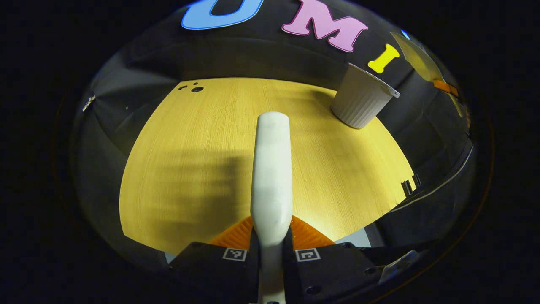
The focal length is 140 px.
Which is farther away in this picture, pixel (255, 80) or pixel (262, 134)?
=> Pixel (255, 80)
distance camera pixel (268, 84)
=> 54.4 centimetres
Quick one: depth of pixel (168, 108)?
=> 36.7 centimetres
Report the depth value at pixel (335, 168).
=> 31.9 centimetres
